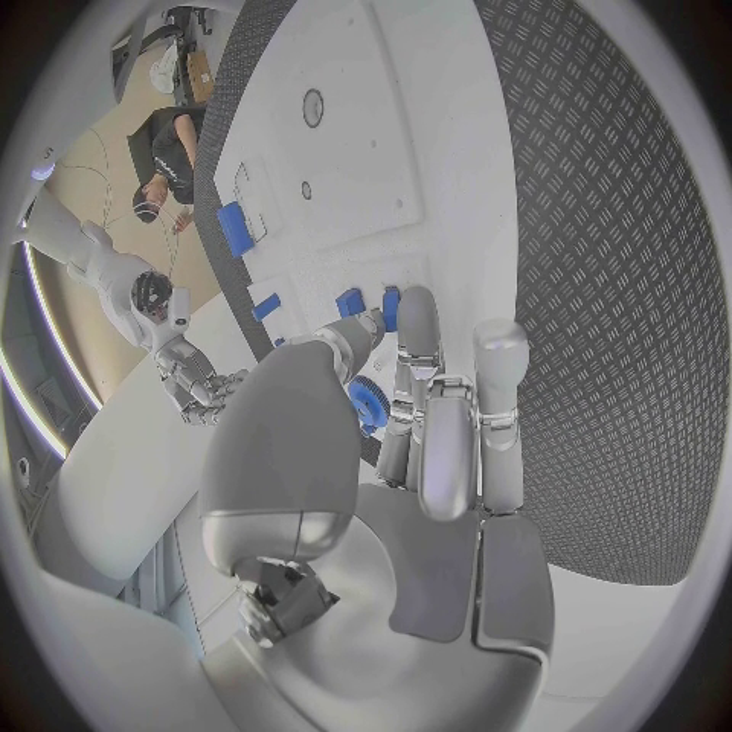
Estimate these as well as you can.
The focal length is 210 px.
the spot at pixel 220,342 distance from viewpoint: 1248 mm
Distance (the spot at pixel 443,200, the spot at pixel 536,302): 67 mm
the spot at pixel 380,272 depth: 134 mm
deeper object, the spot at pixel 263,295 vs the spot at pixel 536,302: the spot at pixel 263,295
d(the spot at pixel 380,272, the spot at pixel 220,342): 1547 mm
